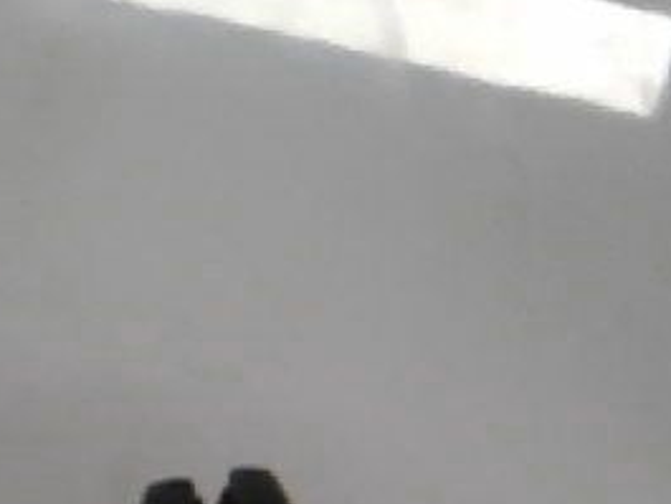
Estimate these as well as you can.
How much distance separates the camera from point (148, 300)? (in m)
0.208 m
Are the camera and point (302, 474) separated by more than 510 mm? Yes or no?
No
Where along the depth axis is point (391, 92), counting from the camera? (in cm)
22.5 cm
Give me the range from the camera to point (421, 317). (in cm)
21.6 cm
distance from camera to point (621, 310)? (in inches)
8.8 in
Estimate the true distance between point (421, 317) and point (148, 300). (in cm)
4.7 cm
